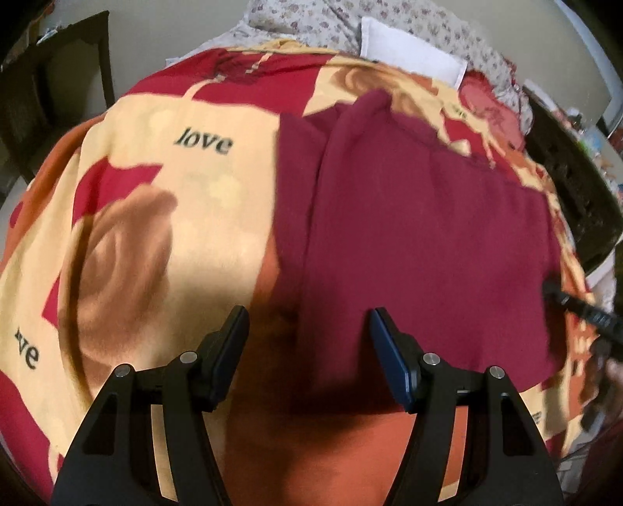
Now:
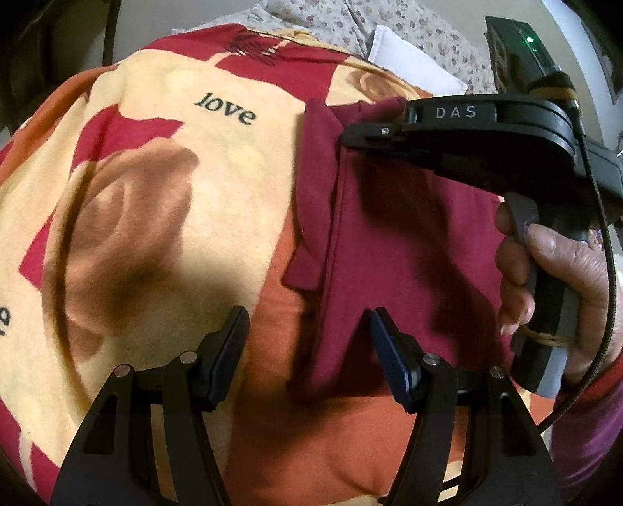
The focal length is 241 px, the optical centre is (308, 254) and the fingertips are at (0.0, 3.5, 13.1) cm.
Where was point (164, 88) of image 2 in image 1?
[145, 132]
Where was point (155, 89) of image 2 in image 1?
[138, 135]
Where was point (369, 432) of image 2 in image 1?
[371, 448]
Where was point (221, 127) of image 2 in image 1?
[199, 162]
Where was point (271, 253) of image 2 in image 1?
[255, 280]
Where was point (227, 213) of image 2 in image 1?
[208, 248]
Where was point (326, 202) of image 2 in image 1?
[303, 221]
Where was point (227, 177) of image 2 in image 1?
[206, 212]
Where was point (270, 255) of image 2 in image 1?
[254, 282]
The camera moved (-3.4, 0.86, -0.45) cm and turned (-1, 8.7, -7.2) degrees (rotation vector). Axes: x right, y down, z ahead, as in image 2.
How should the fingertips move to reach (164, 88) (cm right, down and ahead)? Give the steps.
In image 1: (145, 132)
Lens distortion: noticeable, but triangulation still works here
Corrected for the turn = (145, 132) rotated by (1, -8.7, 7.2) degrees = (103, 87)
Shift in x = 103 - 164 = -61 px
Pixels from centre = 103 - 308 = -205 px
Depth = (focal length · move right - pixels from centre · move ahead) / shift = (241 · (-3.4) - (-205) · (-0.45)) / (-61) = (-819.4 - 92.25) / (-61) = -911.65 / (-61) = 14.9 cm
Right of the camera ≈ -13.1 cm
Down from the camera ≈ -15.1 cm
From the fingertips = (right, down, depth) - fingertips = (-13.1, -15.1, 14.9) - (0.0, 3.5, 13.1) = (-13.1, -18.6, 1.8) cm
Between the fingers? no
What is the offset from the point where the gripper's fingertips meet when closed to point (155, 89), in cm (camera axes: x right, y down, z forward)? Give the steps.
In image 1: (138, 135)
Lens distortion: noticeable, but triangulation still works here
Corrected for the turn = (138, 135) rotated by (1, -8.7, 7.2) degrees = (94, 88)
Shift in x = 94 - 155 = -61 px
Pixels from centre = 94 - 308 = -214 px
Depth = (focal length · move right - pixels from centre · move ahead) / shift = (241 · (-3.4) - (-214) · (-0.45)) / (-61) = (-819.4 - 96.3) / (-61) = -915.7 / (-61) = 15.0 cm
Right of the camera ≈ -14.3 cm
Down from the camera ≈ -15.5 cm
From the fingertips = (right, down, depth) - fingertips = (-14.3, -15.5, 15.0) - (0.0, 3.5, 13.1) = (-14.3, -19.0, 1.9) cm
Between the fingers? no
